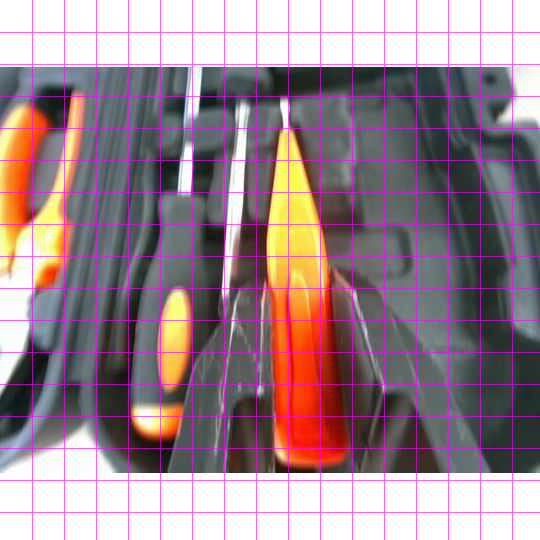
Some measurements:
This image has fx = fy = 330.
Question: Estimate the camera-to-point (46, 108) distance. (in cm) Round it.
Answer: 15 centimetres.

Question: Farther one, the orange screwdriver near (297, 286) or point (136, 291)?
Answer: Point (136, 291).

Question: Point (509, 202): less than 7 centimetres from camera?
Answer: Nope.

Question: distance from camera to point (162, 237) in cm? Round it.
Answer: 11 centimetres.

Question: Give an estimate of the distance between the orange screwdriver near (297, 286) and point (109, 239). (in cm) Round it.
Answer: 7 centimetres.

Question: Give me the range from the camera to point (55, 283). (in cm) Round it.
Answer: 12 centimetres.

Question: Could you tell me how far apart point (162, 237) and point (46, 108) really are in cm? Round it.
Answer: 10 centimetres.

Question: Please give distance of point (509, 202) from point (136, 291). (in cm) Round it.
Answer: 12 centimetres.

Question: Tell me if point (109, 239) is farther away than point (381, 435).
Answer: Yep.

